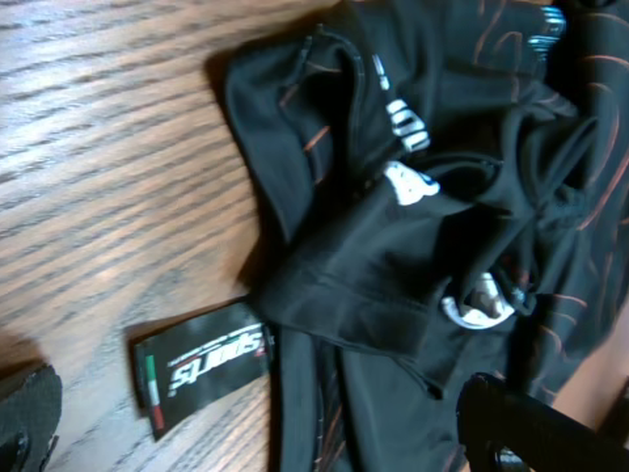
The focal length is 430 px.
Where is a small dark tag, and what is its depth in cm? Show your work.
Position in the image: (199, 359)
Endpoints: (141, 394), (260, 322)
Span in the image = √((260 − 141)² + (394 − 322)²) = 139 px
Physical span ≈ 4.0 cm
Distance from the camera = focal length × physical span / span in the image = 430 × 4.0 / 139 = 12.4 cm
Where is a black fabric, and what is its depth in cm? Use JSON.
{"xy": [549, 159], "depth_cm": 14.8}
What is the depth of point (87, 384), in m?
0.104
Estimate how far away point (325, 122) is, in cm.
12.1
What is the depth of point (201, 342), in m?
0.119
